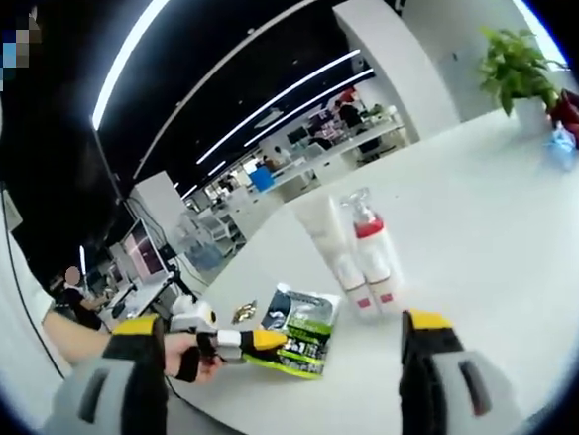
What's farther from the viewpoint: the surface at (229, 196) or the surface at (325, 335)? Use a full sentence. Out of the surface at (229, 196) and the surface at (325, 335), the one further from the camera is the surface at (229, 196).
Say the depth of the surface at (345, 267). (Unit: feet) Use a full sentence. The camera's distance to the surface at (345, 267) comes out to 0.7 feet.
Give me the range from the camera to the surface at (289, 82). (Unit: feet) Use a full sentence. The surface at (289, 82) lies at roughly 12.7 feet from the camera.
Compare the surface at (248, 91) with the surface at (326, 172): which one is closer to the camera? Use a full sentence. For the surface at (248, 91) versus the surface at (326, 172), closer to the camera is the surface at (326, 172).
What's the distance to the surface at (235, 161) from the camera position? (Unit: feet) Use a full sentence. The picture puts the surface at (235, 161) at a depth of 17.4 feet.
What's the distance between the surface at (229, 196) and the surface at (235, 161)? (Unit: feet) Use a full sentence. Measured in 3D, the distance from the surface at (229, 196) to the surface at (235, 161) is 7.7 feet.
